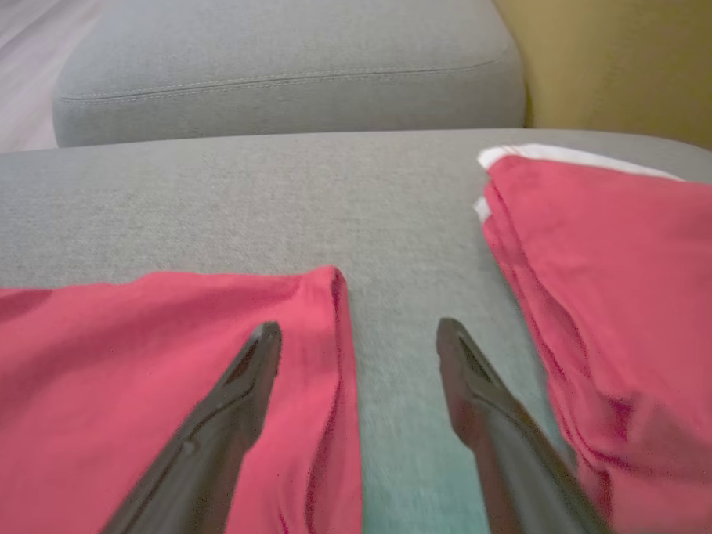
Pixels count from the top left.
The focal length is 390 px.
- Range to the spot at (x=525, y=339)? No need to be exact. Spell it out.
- one hundred fifty-nine millimetres
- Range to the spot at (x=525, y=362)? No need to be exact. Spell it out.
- one hundred fifty-two millimetres
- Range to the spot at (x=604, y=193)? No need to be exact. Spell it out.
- one hundred sixty-one millimetres
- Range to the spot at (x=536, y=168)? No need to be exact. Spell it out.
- one hundred seventy-five millimetres
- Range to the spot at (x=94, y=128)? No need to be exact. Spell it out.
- four hundred twenty-one millimetres
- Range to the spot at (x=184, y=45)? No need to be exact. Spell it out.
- four hundred twenty-six millimetres
